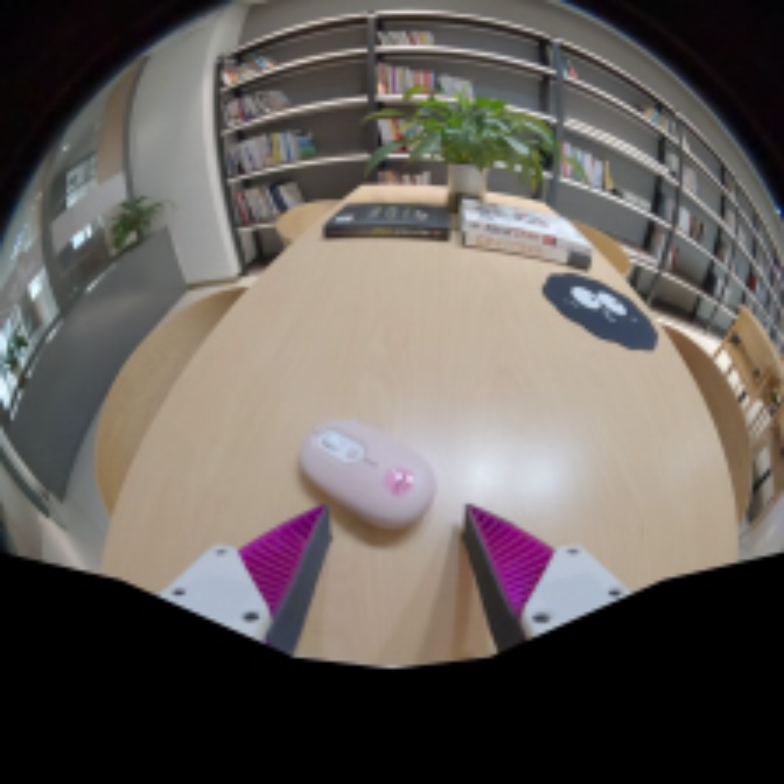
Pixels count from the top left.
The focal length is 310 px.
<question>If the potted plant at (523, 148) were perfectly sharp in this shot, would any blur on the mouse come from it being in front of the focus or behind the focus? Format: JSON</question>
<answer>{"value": "in front of the focus"}</answer>
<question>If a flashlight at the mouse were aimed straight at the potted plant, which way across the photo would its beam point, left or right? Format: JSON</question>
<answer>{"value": "right"}</answer>
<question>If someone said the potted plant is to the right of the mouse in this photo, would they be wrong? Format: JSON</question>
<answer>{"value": "no"}</answer>
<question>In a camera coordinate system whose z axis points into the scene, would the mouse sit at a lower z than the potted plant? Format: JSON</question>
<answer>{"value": "yes"}</answer>
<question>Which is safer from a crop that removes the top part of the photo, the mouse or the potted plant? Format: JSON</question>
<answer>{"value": "the mouse"}</answer>
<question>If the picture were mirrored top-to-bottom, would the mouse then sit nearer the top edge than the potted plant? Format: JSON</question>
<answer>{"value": "yes"}</answer>
